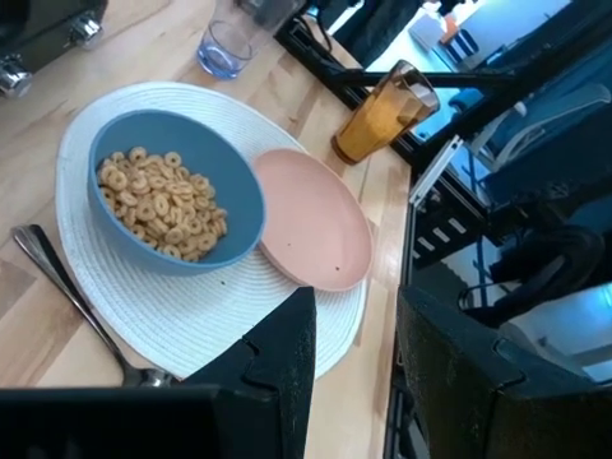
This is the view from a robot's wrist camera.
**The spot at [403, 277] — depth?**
62 cm

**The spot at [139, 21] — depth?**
51 cm

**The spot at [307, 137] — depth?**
63 cm

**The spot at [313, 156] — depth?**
62 cm

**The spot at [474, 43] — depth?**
490 cm

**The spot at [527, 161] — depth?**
297 cm

